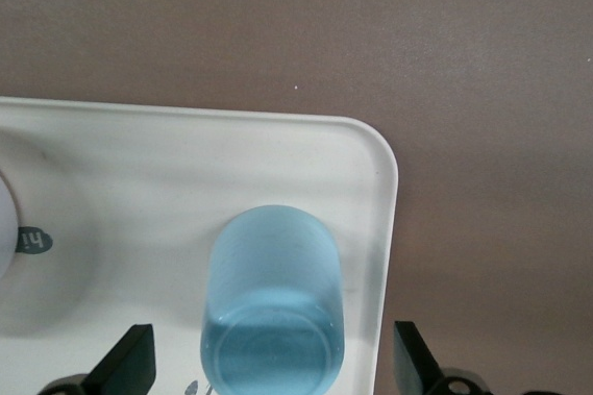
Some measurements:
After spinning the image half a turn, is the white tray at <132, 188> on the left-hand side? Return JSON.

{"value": "no"}

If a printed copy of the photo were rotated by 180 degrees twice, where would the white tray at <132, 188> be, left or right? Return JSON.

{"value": "left"}

